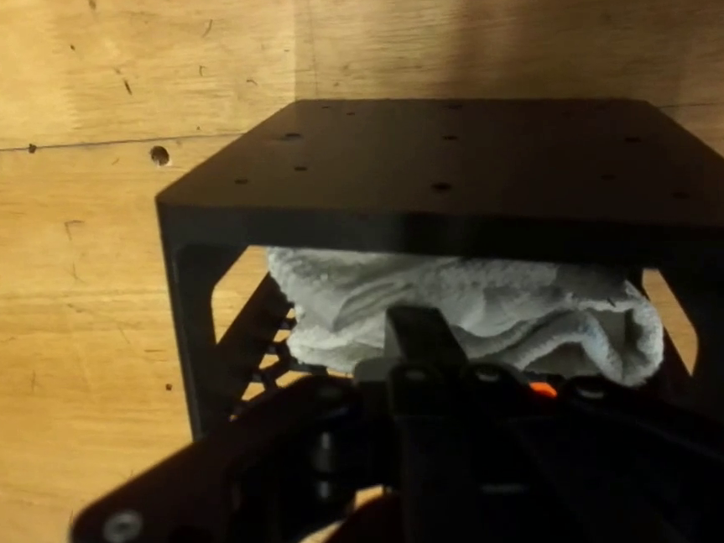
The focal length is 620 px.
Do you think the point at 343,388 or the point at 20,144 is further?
the point at 20,144

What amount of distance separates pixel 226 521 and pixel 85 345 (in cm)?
28.4

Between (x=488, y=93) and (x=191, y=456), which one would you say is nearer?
(x=191, y=456)

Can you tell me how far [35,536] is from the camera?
42.2 centimetres

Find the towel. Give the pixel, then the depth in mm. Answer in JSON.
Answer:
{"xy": [477, 302], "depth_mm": 175}

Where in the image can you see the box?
[477, 160]

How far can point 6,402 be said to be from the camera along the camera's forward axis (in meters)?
0.37

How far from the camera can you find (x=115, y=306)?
1.065 ft

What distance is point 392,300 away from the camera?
0.584 feet

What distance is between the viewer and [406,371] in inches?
5.09

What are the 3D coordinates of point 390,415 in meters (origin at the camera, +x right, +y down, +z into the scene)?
(0.005, 0.026, 0.111)

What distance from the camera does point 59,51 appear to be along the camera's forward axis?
10.63 inches

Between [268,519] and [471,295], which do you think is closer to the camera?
[268,519]

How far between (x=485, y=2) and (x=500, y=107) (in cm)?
4.0

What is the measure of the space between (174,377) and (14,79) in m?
0.17

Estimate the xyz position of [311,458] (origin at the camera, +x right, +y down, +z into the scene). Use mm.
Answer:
(-10, 36, 119)

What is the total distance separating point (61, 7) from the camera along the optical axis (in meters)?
0.26

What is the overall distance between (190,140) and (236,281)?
2.88 inches

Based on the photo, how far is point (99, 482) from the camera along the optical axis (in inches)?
15.18
